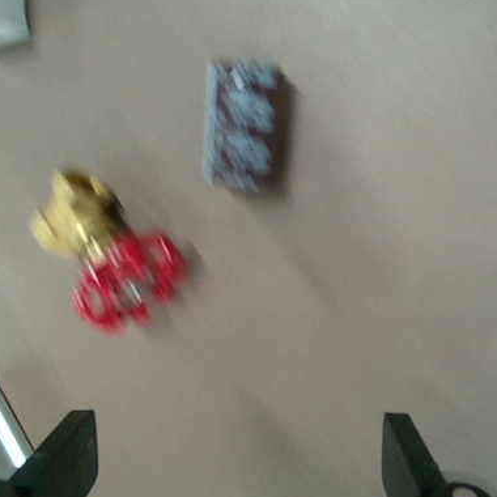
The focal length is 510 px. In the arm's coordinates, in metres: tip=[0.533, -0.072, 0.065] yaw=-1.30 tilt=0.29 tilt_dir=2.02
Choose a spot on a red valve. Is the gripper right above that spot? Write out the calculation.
Red valve: at (115, 272)
Spot straight below the gripper: (294, 363)
Error right in the picture ≈ -0.062 m
Error up in the picture ≈ 0.048 m
Picture right, in the arm's axes = (cos(yaw), sin(yaw)) = (cos(-1.30), sin(-1.30)) = (0.267, -0.964)
Picture up, in the arm's axes = (-sin(yaw), cos(yaw)) = (0.964, 0.267)
Move = error right × picture right + error up × picture up = -0.062 × (0.267, -0.964) + 0.048 × (0.964, 0.267) = (0.030, 0.073) m
Target = tip + move = (0.533, -0.072) + (0.030, 0.073) = (0.563, 0.001) m
Distance to move = √(0.030² + 0.073²) = 0.079 m
Lined up (within 0.02 m)? 0.079 ≥ 0.02, so no
